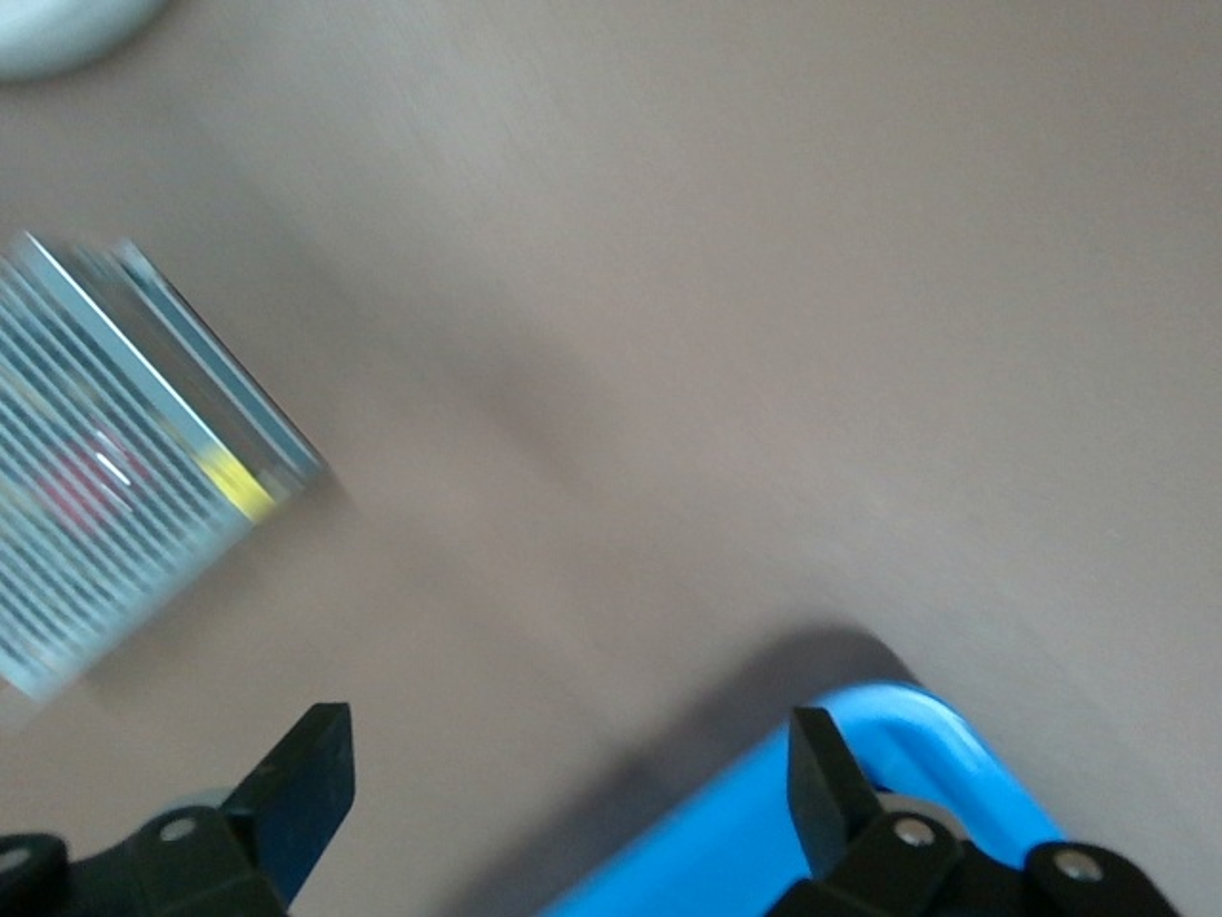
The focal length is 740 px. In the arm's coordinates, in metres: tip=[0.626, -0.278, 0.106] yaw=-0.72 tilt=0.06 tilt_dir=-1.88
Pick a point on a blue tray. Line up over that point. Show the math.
Blue tray: pixel (898, 734)
Going straight down, the gripper lands at: (581, 591)
Offset right in the picture ≈ 0.115 m
Offset up in the picture ≈ -0.054 m
Picture right, in the arm's axes = (cos(yaw), sin(yaw)) = (cos(-0.72), sin(-0.72)) = (0.752, -0.659)
Picture up, in the arm's axes = (-sin(yaw), cos(yaw)) = (0.659, 0.752)
Move = offset right × picture right + offset up × picture up = 0.115 × (0.752, -0.659) + (-0.054) × (0.659, 0.752) = (0.051, -0.116) m
Goal = tip + move = (0.626, -0.278) + (0.051, -0.116) = (0.677, -0.394) m
Length of the move = √(0.051² + (-0.116)²) = 0.127 m
Lined up already (within 0.02 m)? 0.127 ≥ 0.02, so no
